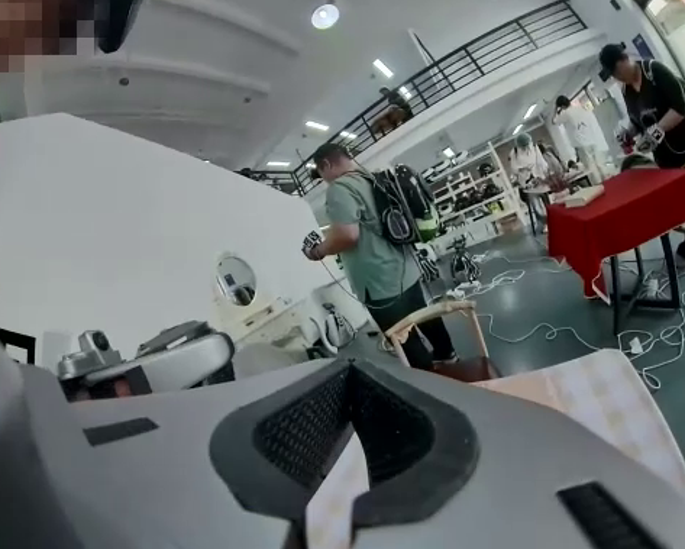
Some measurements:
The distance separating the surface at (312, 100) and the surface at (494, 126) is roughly 4.12 meters.
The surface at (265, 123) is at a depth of 4.75 meters.
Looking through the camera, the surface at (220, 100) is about 3.77 meters away.
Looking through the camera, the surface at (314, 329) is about 2.63 meters away.
